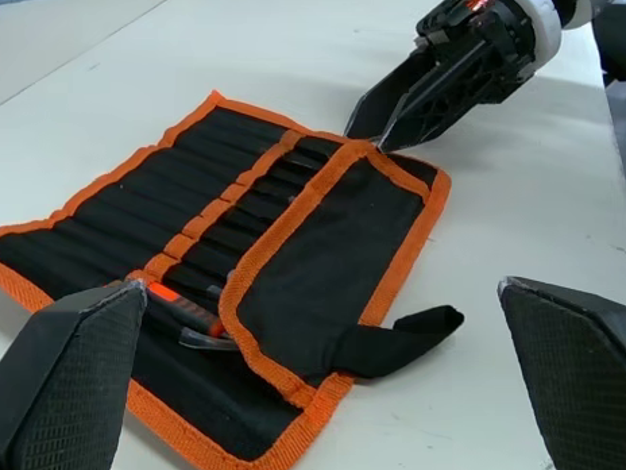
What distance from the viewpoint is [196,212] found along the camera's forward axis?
25.3 cm

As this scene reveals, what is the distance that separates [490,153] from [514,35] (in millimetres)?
65

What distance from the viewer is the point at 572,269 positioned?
0.816ft

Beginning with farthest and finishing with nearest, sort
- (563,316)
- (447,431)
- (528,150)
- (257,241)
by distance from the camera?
(528,150)
(257,241)
(447,431)
(563,316)

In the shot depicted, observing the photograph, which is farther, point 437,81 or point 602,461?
point 437,81

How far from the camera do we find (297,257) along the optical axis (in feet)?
0.777

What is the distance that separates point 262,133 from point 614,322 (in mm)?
254

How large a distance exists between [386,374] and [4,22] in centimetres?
43.4

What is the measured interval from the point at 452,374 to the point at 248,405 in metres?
0.075

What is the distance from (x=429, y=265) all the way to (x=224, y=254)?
92 mm

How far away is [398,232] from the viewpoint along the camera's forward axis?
0.257 m

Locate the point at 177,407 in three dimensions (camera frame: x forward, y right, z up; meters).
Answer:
(0.177, -0.046, -0.059)

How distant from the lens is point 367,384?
19.3 centimetres

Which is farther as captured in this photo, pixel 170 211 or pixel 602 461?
pixel 170 211

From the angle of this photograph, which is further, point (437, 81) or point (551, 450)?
point (437, 81)

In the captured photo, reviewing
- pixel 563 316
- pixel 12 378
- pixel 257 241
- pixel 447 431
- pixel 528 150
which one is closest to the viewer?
pixel 12 378

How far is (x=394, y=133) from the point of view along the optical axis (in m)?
0.289

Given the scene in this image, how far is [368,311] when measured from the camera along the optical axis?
220 millimetres

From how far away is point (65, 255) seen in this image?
0.223 metres

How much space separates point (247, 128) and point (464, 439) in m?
0.205

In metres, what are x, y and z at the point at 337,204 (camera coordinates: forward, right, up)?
(0.266, 0.012, 0.015)

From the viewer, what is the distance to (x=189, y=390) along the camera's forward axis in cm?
18.3

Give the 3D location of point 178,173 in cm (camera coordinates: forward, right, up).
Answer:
(27.4, -7.0, 3.2)
